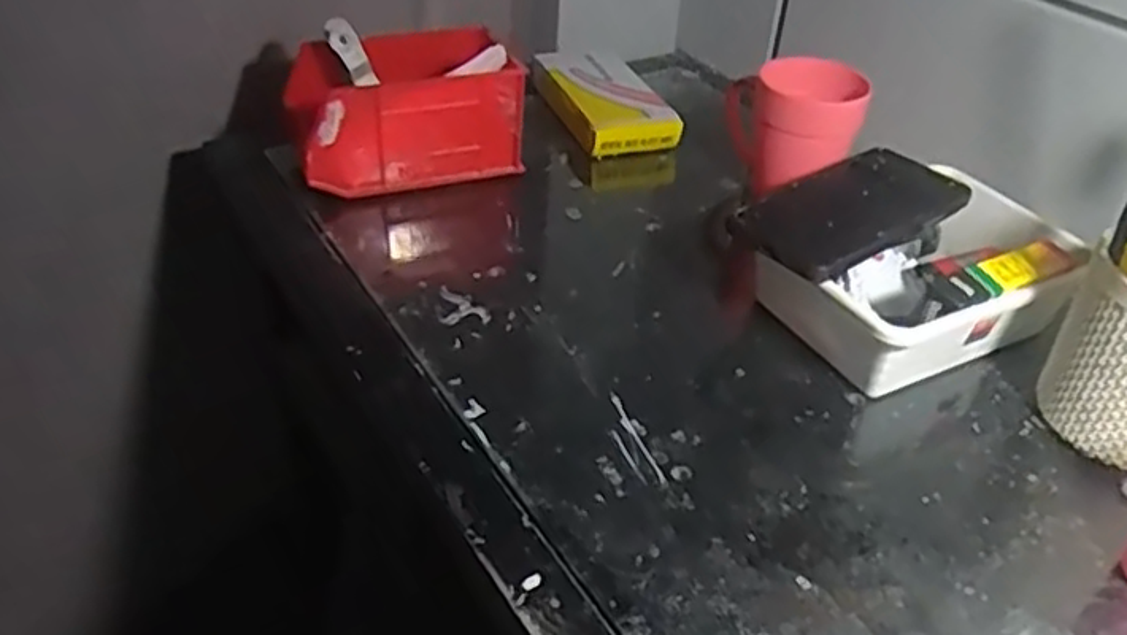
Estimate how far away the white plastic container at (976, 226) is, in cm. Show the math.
Edge pixels: (755, 293), (1086, 248)
Physical span across the line of sight ≈ 21.4 cm
Apparent span = √((1086 - 755)² + (293 - 248)²) = 334 px
Focal length ≈ 920 px
Depth = focal length · physical span / apparent span = 920 · 21.4 / 334 = 58.9 cm
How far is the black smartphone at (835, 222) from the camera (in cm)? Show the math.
Edge pixels: (729, 229), (970, 189)
Physical span across the line of sight ≈ 15.6 cm
Apparent span = √((970 - 729)² + (229 - 189)²) = 244 px
Depth = focal length · physical span / apparent span = 920 · 15.6 / 244 = 58.8 cm
